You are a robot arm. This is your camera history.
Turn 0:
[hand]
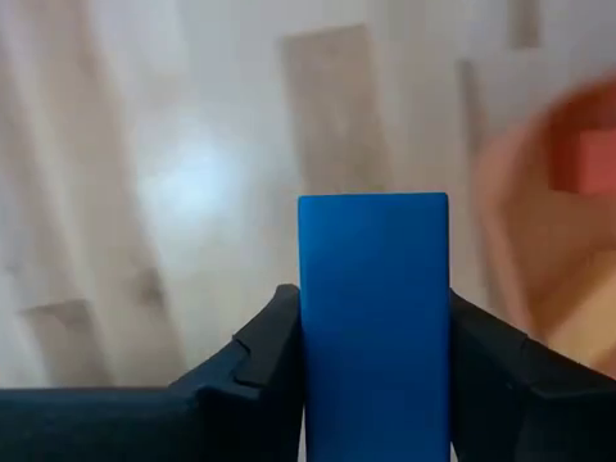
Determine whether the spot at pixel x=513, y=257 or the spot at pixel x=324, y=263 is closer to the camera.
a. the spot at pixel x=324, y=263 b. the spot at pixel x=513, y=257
a. the spot at pixel x=324, y=263
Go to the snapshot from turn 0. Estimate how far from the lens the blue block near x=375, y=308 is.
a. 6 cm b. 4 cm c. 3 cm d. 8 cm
d. 8 cm
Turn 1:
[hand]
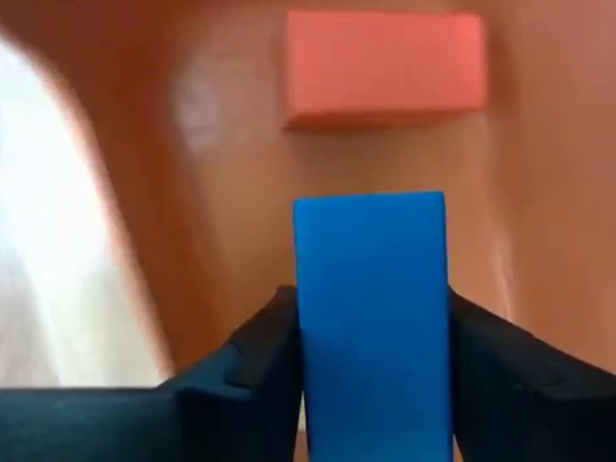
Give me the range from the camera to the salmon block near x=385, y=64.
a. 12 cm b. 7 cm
a. 12 cm
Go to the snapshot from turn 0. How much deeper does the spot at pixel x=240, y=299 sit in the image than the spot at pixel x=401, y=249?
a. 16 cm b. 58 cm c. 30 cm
a. 16 cm
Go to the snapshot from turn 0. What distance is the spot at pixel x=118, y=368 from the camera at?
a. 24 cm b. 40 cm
a. 24 cm
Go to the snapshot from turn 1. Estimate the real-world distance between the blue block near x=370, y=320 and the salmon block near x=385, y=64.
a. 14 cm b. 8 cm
b. 8 cm
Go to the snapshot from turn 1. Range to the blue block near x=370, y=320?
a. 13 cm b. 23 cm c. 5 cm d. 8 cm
d. 8 cm
